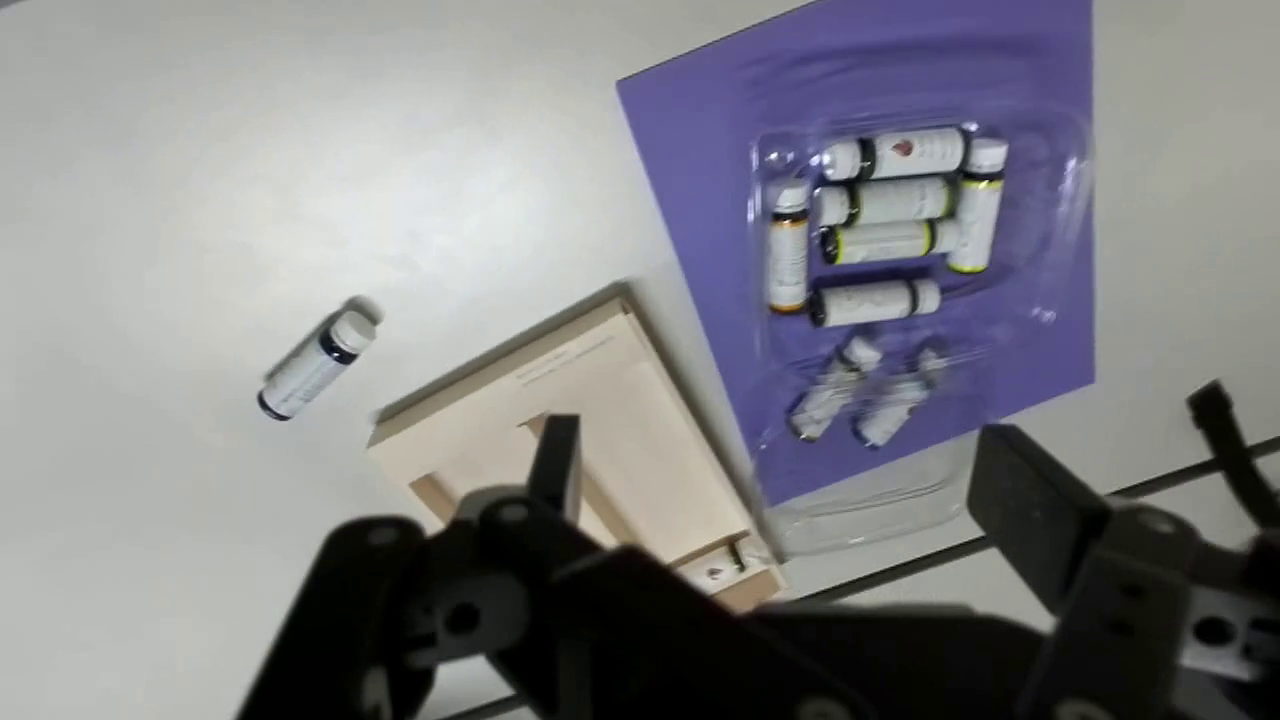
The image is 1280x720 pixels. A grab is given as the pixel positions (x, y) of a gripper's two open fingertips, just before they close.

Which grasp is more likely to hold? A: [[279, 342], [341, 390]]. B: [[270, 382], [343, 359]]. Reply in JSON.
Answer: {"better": "A", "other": "too_narrow"}

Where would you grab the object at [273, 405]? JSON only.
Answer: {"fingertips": [[280, 342], [344, 387]]}

